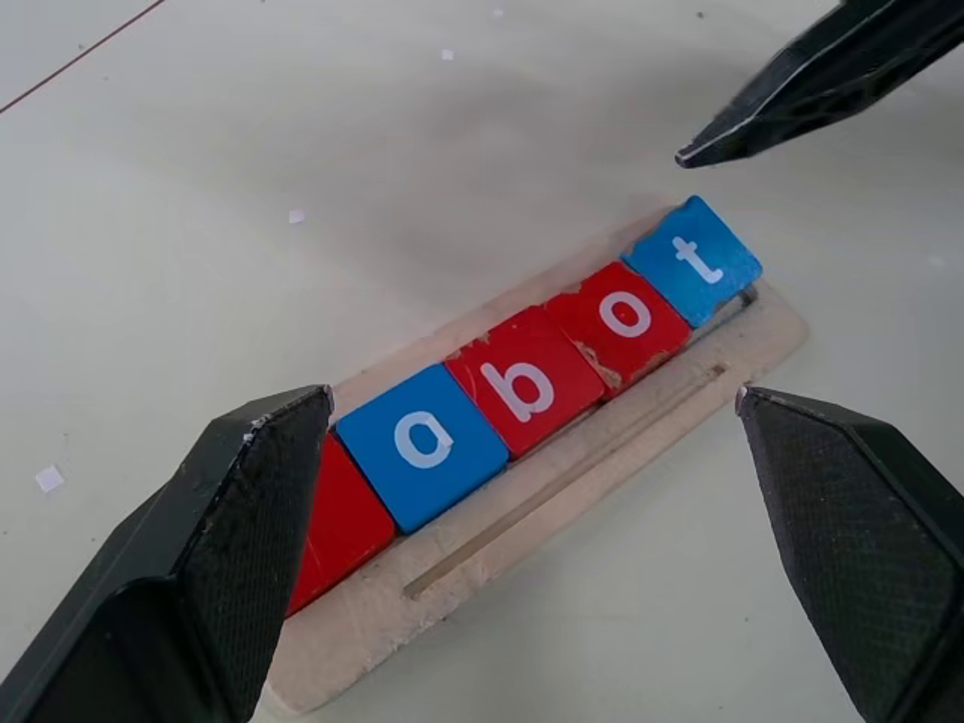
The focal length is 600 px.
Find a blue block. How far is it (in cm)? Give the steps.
Location: (419, 440)
Endpoints: (388, 392), (460, 498)
Size in pixels = √((460 − 388)² + (498 − 392)²) = 128 px
True size ≈ 3.2 cm
Distance = focal length × true size ÷ size in pixels = 600 × 3.2 ÷ 128 = 15.0 cm
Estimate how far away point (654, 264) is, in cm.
17.3
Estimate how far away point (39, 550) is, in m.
0.133
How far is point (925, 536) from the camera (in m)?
0.060
